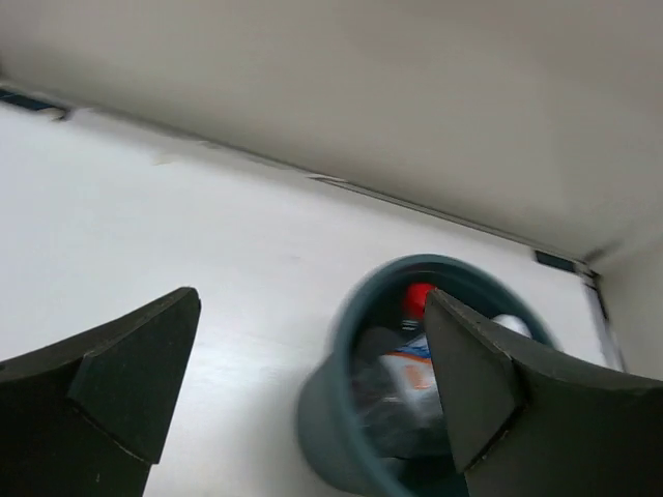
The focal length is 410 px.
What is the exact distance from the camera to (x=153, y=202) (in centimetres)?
59.4

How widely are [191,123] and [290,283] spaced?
327 mm

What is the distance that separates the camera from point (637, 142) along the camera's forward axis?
1.988 ft

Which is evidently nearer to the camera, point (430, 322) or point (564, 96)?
point (430, 322)

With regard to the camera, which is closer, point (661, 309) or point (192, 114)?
point (192, 114)

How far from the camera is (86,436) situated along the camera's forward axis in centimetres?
8.1

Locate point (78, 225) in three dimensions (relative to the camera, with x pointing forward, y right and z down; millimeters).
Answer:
(542, -330, -37)

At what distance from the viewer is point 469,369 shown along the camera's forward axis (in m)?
0.10

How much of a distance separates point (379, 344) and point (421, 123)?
391 millimetres

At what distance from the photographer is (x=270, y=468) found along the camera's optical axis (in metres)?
0.47

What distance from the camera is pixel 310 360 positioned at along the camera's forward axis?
0.55m

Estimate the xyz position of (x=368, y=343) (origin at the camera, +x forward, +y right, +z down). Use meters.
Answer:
(0.383, 0.042, 0.086)

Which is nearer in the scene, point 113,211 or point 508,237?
point 113,211

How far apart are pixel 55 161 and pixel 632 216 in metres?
0.97

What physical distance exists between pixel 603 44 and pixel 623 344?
0.58 m

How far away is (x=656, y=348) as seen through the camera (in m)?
0.74

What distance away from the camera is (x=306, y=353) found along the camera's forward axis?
0.55 metres
